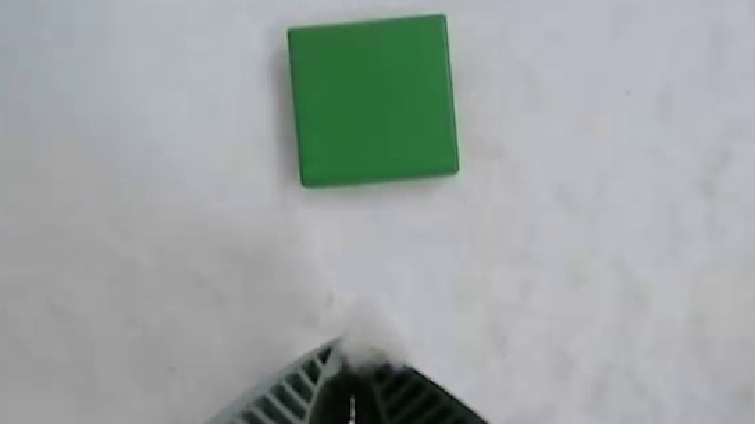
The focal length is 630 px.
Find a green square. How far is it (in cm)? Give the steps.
Pixel: (374, 99)
Opposite edges: (365, 21), (380, 180)
Span in pixels = sqrt((380 - 365)^2 + (180 - 21)^2) = 160 px
True span ≈ 3.4 cm
Depth = focal length * true span / span in pixels = 630 * 3.4 / 160 = 13.4 cm
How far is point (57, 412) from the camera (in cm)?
14.9
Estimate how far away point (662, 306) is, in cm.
14.4
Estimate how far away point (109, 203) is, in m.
0.149
